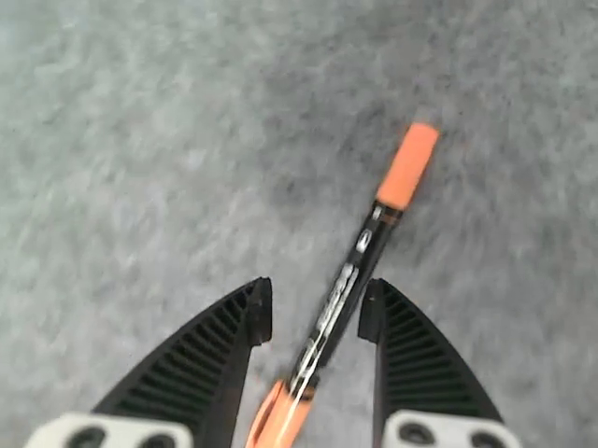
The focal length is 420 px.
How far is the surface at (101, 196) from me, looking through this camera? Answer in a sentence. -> The camera sees the surface at (101, 196) at a depth of 6.2 inches.
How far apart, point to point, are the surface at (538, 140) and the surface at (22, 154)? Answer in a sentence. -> Measured in 3D, the distance from the surface at (538, 140) to the surface at (22, 154) is 7.1 inches.
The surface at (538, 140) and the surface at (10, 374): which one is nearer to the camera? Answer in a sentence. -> Looking at the surface at (538, 140) and the surface at (10, 374), the camera sits closer to the surface at (538, 140).
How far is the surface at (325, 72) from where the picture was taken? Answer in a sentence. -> The distance between the lens and the surface at (325, 72) is 5.4 inches.
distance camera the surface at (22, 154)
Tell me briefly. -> The surface at (22, 154) is at a depth of 6.2 inches.
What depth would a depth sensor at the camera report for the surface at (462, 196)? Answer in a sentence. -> Seen from the camera, the surface at (462, 196) lies at a depth of 5.5 inches.
